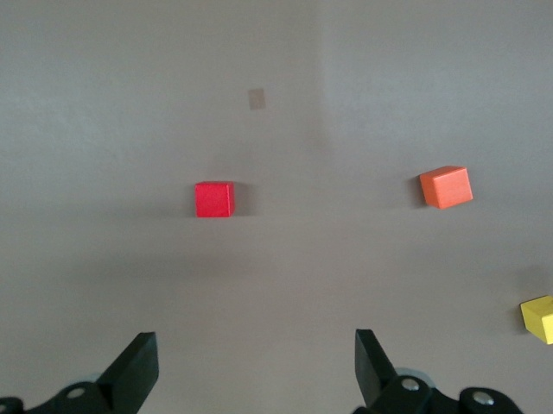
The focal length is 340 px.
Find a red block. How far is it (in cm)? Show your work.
Position in the image: (213, 194)
Edge pixels: (195, 199), (233, 199)
Span in the image = 233 - 195 = 38 px
Actual span ≈ 5.4 cm
Depth = focal length · actual span / span in the image = 340 · 5.4 / 38 = 48.3 cm
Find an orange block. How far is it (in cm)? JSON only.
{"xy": [446, 185], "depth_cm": 47.2}
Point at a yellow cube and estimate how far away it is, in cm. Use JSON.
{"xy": [538, 310], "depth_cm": 52.8}
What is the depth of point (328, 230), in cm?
53.1
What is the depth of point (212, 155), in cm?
51.1
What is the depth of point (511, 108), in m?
0.50
